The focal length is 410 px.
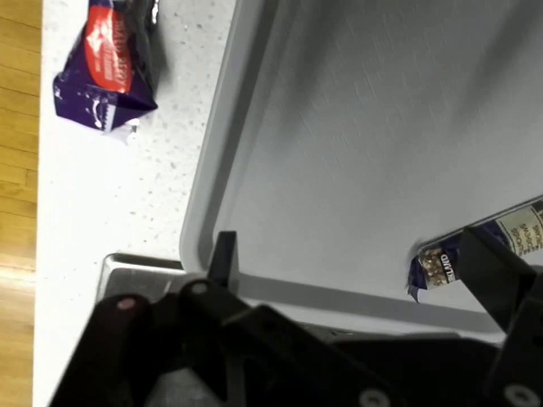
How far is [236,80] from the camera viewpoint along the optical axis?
0.20m

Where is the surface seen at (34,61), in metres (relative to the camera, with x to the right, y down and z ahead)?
(-0.595, -0.358, 1.035)

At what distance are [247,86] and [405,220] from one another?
141 mm

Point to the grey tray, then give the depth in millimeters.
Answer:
(335,142), 240 millimeters

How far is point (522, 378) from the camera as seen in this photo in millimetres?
72

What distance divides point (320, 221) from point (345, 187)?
30 mm

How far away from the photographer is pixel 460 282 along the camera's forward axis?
1.048 ft

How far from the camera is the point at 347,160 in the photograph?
0.25 metres

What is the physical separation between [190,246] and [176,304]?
14.4 cm

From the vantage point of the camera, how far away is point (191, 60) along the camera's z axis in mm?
209

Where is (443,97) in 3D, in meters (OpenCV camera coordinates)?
(0.096, -0.059, 0.229)

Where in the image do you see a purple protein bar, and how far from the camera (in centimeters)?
(103, 68), 17.8 centimeters

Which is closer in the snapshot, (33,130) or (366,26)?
(366,26)

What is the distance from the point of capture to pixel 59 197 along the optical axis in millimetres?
250

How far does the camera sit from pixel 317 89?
0.22 metres

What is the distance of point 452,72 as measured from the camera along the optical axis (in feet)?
0.72

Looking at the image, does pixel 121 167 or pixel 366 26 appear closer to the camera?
pixel 366 26

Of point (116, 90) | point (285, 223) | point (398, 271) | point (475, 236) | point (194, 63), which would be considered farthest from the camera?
point (398, 271)

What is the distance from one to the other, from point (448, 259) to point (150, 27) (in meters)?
0.23
